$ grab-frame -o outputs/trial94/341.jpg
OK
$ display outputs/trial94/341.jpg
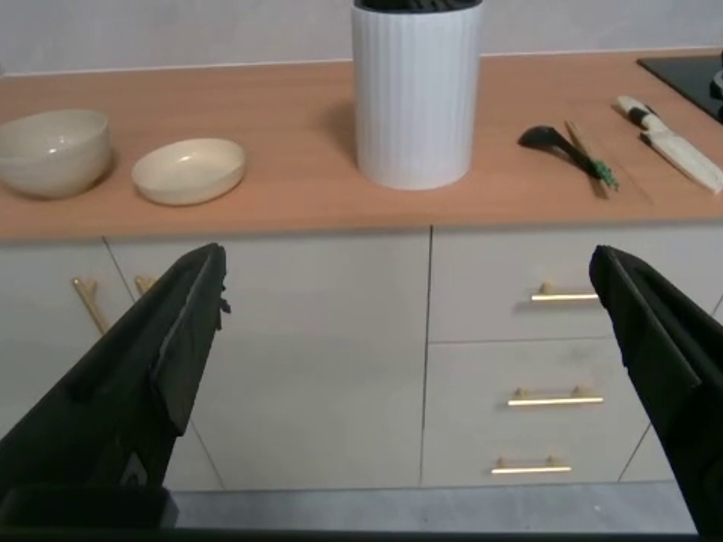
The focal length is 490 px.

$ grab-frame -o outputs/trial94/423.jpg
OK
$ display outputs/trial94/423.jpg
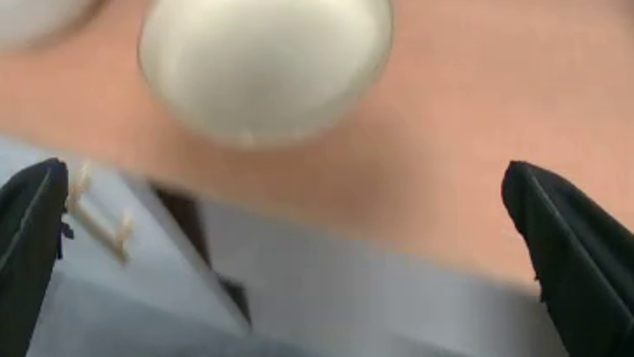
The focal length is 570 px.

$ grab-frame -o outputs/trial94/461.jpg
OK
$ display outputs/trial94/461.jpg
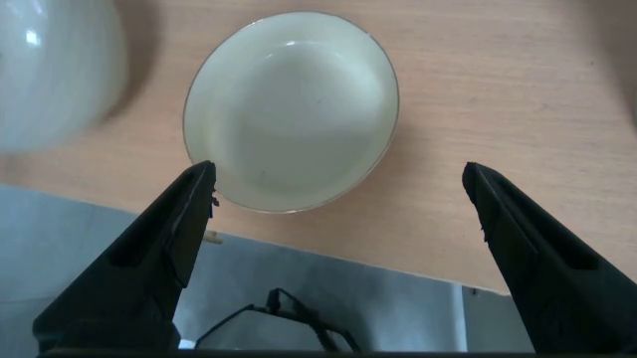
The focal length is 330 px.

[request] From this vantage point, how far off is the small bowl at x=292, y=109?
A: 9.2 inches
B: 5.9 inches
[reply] A
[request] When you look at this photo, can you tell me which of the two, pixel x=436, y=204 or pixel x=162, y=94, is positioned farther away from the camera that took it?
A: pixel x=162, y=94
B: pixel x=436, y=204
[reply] A
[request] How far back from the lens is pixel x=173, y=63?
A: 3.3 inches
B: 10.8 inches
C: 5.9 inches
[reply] B
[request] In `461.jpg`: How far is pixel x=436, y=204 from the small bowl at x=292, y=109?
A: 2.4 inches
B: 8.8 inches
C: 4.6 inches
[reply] C
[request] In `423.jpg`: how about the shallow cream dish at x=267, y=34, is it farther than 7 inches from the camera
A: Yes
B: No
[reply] A
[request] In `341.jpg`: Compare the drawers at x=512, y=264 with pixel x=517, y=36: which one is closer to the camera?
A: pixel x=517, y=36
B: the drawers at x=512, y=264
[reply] B
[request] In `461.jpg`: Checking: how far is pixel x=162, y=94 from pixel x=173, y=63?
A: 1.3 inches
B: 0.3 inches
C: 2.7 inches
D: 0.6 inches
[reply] A
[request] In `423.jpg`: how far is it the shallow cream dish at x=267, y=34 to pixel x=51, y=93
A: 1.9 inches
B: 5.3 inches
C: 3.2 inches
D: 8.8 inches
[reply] B
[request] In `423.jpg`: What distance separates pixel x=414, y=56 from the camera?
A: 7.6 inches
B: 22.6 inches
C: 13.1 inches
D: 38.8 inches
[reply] C
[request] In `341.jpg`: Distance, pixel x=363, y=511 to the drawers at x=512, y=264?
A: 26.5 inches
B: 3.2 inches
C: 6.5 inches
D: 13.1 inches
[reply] A
